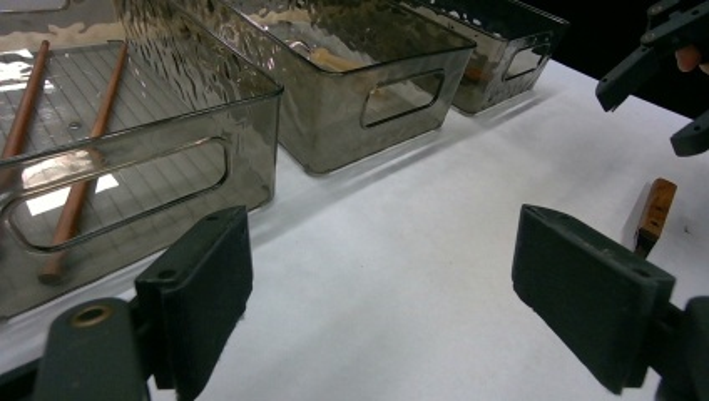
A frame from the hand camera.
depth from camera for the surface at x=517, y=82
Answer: About 39.0 centimeters
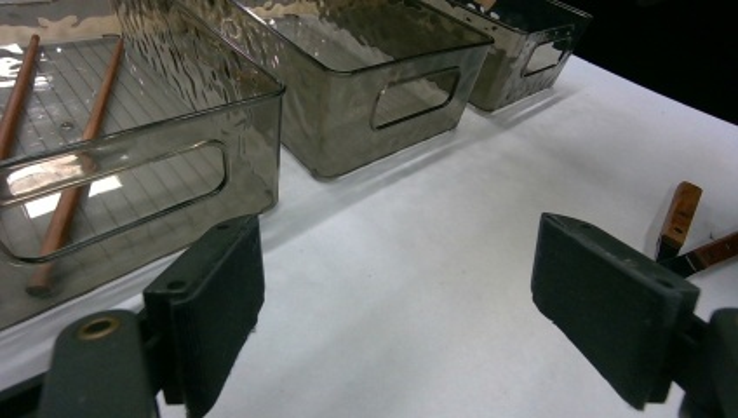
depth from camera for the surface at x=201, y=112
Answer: About 15.1 centimeters
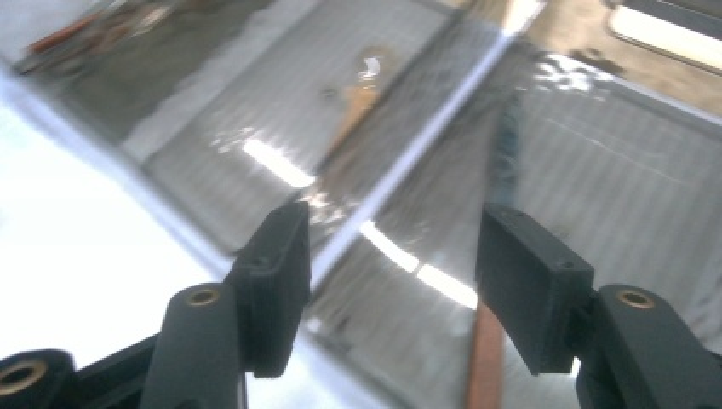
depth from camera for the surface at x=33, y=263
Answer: About 25.1 centimeters
